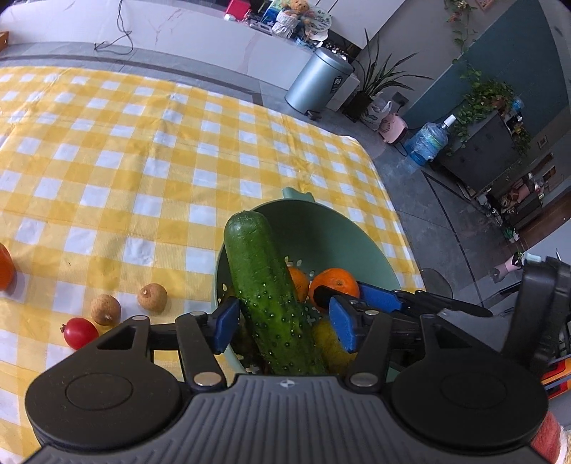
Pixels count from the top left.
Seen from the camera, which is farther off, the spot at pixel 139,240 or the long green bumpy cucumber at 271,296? The spot at pixel 139,240
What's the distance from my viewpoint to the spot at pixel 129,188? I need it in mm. Approximately 253 mm
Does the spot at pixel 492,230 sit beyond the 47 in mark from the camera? Yes
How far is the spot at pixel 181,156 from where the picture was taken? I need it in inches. Approximately 12.3 in
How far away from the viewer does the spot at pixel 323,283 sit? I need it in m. Approximately 0.231 m
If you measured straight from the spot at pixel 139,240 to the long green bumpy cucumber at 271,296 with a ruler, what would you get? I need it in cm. Approximately 16.6 cm
